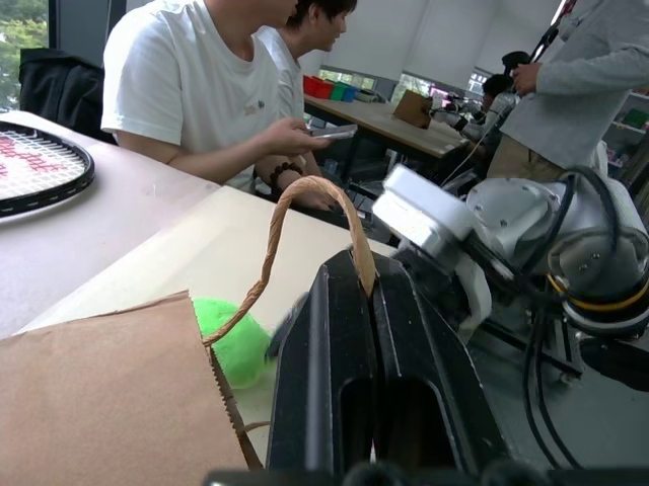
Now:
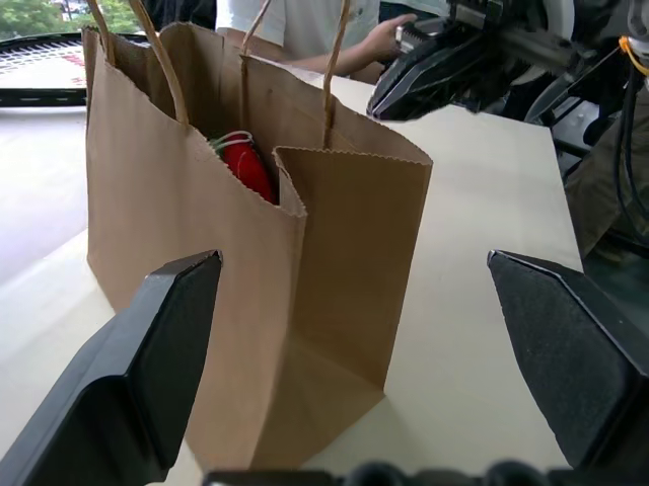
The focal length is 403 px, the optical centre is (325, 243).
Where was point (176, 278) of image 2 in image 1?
on the gripper
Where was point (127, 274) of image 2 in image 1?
out of view
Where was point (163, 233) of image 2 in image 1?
out of view
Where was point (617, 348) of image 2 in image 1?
on the gripper
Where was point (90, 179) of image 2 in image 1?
out of view
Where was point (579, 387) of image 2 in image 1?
on the gripper
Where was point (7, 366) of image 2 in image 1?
out of view
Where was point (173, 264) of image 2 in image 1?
on the gripper
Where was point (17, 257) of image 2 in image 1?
out of view
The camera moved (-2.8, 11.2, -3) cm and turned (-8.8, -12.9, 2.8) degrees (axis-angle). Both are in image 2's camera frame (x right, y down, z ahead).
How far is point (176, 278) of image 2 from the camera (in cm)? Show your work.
Match in image 1: it moves with the camera, so can't triangulate
Depth by eye ≈ 7.7 cm
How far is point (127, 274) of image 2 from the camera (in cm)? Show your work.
Match in image 1: out of view, so can't triangulate
Depth by eye ≈ 21.2 cm
